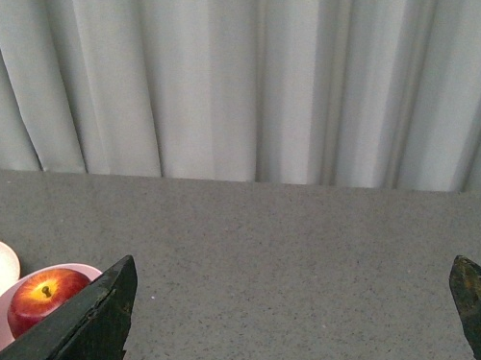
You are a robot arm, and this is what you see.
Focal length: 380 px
Q: Left/right offset of the apple at (49, 287) with respect to the end effector?
A: 19.8 centimeters to the left
Q: How much do I need to move up or down, in my own frame, to center the gripper on the apple at (49, 287)?
A: 19.3 centimeters down
Q: tcp to the apple at (49, 287) along the approach axis, how far
A: 17.8 centimeters
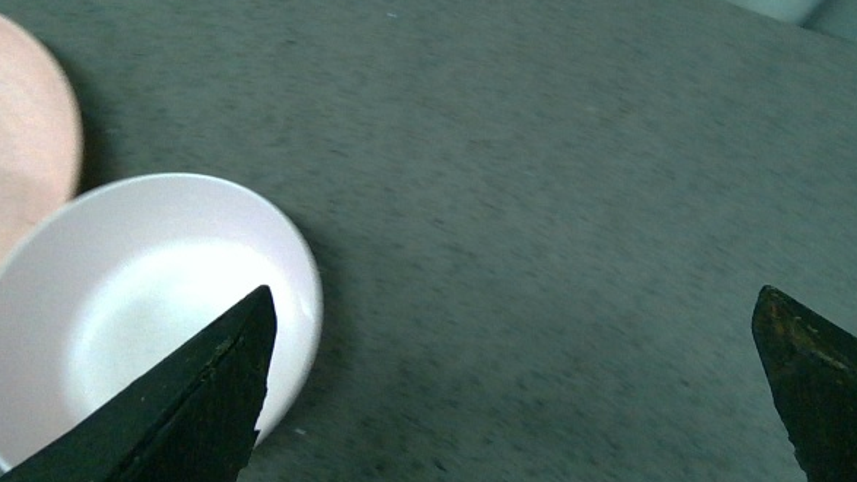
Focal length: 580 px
Q: Left/right offset of the plate at (35, 126) with respect to the end effector?
A: 21.3 centimeters to the left
Q: tcp to the plate at (35, 126) along the approach axis, how far
A: 17.7 centimeters
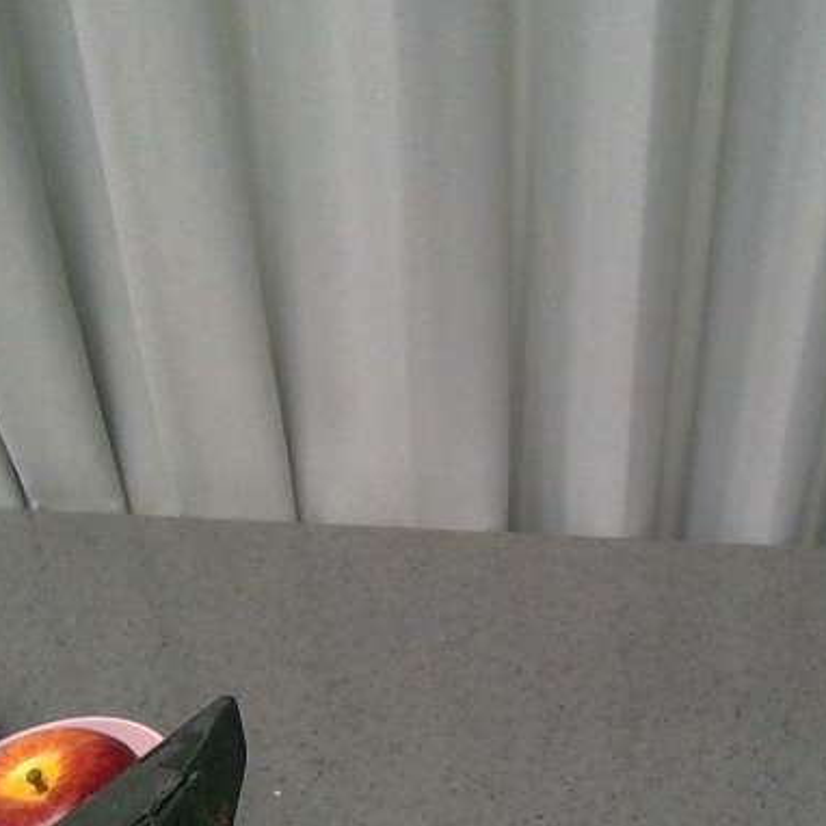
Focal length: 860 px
Q: Left/right offset of the apple at (55, 768) with respect to the end effector?
A: 19.7 centimeters to the left
Q: tcp to the apple at (55, 768) along the approach axis, how far
A: 17.9 centimeters
